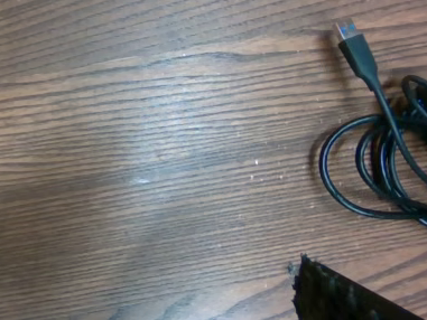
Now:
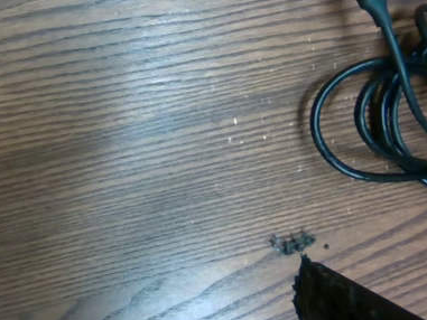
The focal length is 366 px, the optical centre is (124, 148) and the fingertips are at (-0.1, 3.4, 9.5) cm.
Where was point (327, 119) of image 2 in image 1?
[334, 164]
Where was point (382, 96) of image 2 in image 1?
[380, 147]
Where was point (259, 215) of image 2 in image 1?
[277, 244]
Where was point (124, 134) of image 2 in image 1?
[165, 168]
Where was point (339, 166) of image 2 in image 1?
[345, 203]
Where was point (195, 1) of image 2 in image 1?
[224, 67]
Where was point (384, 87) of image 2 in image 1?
[382, 140]
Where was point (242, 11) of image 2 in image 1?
[262, 75]
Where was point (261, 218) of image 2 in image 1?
[279, 247]
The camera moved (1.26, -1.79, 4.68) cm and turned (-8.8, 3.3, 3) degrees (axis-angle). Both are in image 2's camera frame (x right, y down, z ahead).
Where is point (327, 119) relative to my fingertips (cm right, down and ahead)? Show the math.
Same point in image 1: (334, 164)
Lens distortion: small
Without the rotation = (334, 164) rotated by (8.8, -3.3, -3) degrees = (307, 98)
Parallax in y = 98 − 119 = -21 px
Pixels from centre = 98 − 148 = -50 px
Depth = (focal length × move down − pixels from centre × move ahead) / parallax = (366 × (-1.79) − (-50) × 4.68) / (-21) = (-655.14 − (-234)) / (-21) = -421.14 / (-21) = 20.1 cm
Right of the camera = (x − centre x) × depth / focal length = (327 − 124) × 20.1 / 366 = 11.1 cm
Down from the camera = (y − centre y) × depth / focal length = (119 − 148) × 20.1 / 366 = -1.6 cm
From the fingertips = (right, down, depth) − fingertips = (11.1, -1.6, 20.1) − (-0.1, 3.4, 9.5) = (11.2, -5.0, 10.6) cm
Is that point where the fingertips would close? no
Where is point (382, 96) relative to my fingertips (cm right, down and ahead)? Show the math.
Same point in image 1: (380, 147)
Lens distortion: small
Without the rotation = (380, 147) rotated by (8.8, -3.3, -3) degrees = (351, 79)
Parallax in x = 351 − 382 = -31 px
Pixels from centre = 351 − 124 = 227 px
Depth = (focal length × move right − pixels from centre × move ahead) / parallax = (366 × 1.26 − 227 × 4.68) / (-31) = (461.16 − 1062.36) / (-31) = -601.2 / (-31) = 19.4 cm
Right of the camera ≈ 13.9 cm
Down from the camera ≈ -2.8 cm
From the fingertips = (right, down, depth) − fingertips = (13.9, -2.8, 19.4) − (-0.1, 3.4, 9.5) = (14.0, -6.2, 9.9) cm
Is that point where the fingertips would close? no
